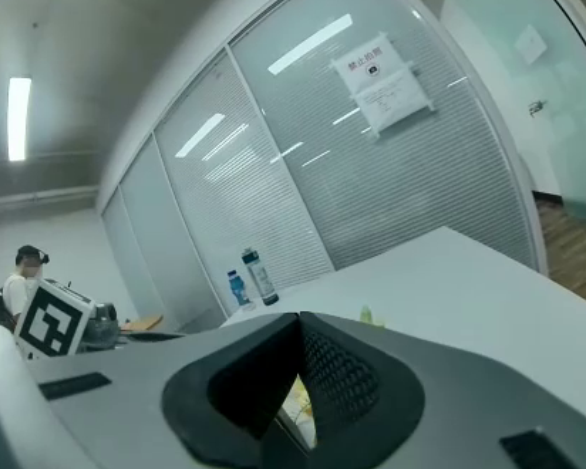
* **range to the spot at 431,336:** 32.4 cm
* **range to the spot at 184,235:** 185.9 cm
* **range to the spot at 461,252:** 51.1 cm
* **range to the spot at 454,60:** 68.5 cm
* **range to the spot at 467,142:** 78.9 cm
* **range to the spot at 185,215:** 178.9 cm
